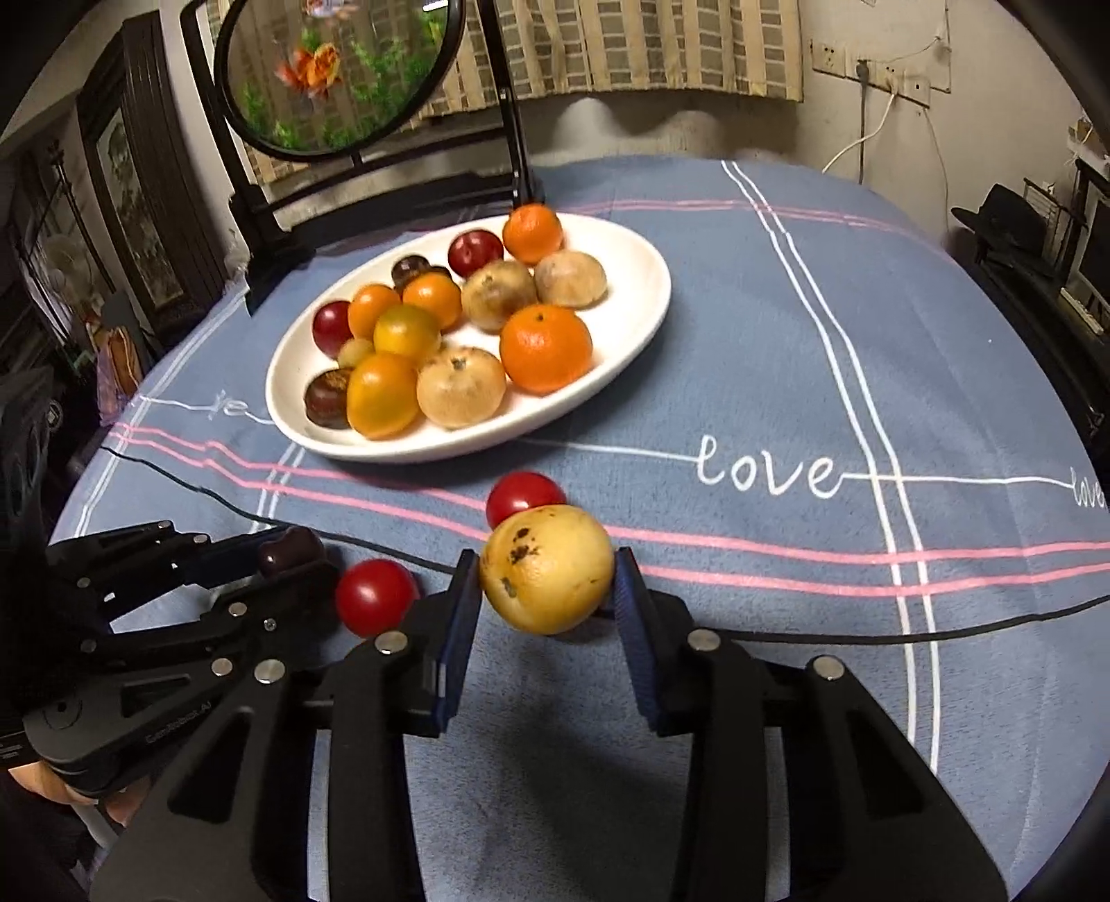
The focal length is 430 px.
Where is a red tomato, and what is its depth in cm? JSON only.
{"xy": [375, 593], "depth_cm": 13.5}
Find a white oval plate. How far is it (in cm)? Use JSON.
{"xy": [626, 302], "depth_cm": 23.8}
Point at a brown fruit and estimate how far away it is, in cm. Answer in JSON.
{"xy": [503, 286], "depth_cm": 22.6}
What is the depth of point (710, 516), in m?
0.154
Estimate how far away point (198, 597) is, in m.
0.164
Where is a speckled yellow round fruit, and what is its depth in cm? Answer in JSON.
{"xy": [545, 565], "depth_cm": 10.2}
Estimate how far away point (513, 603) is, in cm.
10.6
